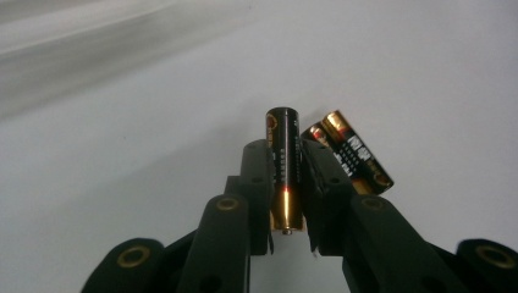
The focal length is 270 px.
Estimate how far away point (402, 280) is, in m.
0.048
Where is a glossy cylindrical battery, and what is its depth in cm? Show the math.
Pixel: (282, 137)
Edge pixels: (281, 107), (289, 233)
Size in pixels = sqrt((289 - 281)^2 + (233 - 107)^2) = 126 px
Real size: about 4.5 cm
Distance from the camera = focal length * real size / size in pixels = 270 * 4.5 / 126 = 9.6 cm
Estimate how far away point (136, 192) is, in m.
0.120
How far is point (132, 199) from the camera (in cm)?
11.8
